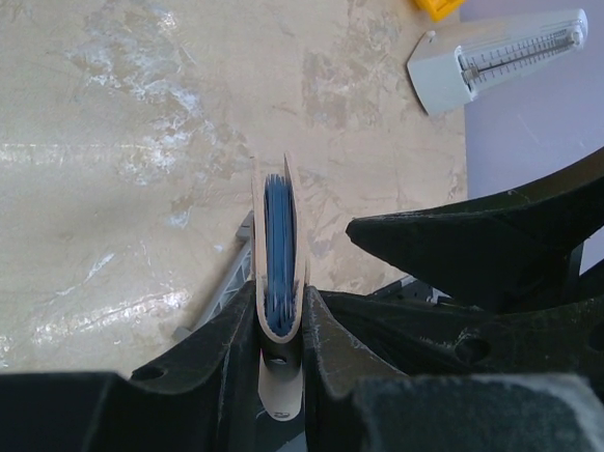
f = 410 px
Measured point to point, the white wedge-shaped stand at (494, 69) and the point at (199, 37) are 38.7 centimetres apart.
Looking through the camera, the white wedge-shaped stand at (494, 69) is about 52.4 centimetres away.
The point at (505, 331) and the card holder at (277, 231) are 7.2 centimetres apart.
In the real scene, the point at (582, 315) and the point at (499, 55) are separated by 51.6 centimetres, point to point.
